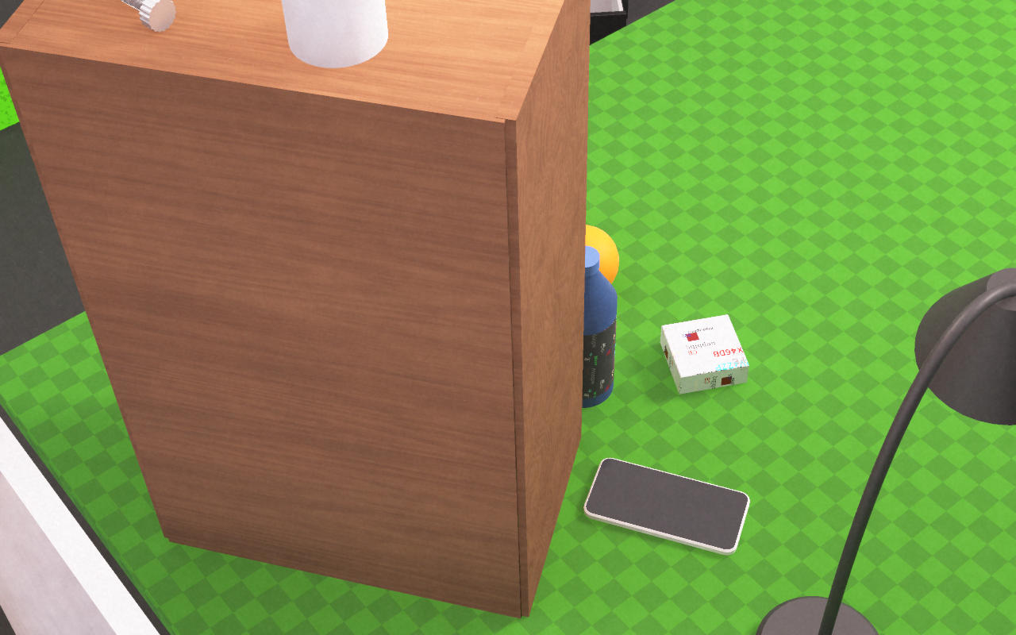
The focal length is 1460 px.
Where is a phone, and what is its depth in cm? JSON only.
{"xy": [667, 506], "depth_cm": 144.3}
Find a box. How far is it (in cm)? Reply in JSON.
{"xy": [704, 354], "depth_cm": 154.8}
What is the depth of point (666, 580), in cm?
139.5
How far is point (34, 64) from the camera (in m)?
1.001
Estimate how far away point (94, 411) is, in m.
1.553
